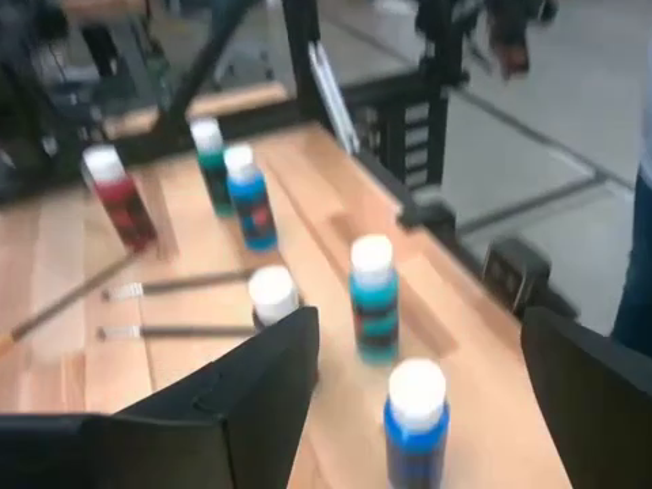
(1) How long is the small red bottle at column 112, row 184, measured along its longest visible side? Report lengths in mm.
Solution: ~104mm
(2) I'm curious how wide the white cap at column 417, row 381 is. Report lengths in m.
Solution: ~0.026m
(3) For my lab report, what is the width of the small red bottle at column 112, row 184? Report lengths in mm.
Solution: ~33mm
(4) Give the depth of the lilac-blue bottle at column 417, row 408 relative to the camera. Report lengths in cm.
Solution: ~20.2cm
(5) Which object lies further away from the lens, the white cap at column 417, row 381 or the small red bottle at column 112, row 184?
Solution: the small red bottle
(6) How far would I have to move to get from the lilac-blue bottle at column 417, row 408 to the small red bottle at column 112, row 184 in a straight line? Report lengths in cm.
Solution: ~36.0cm
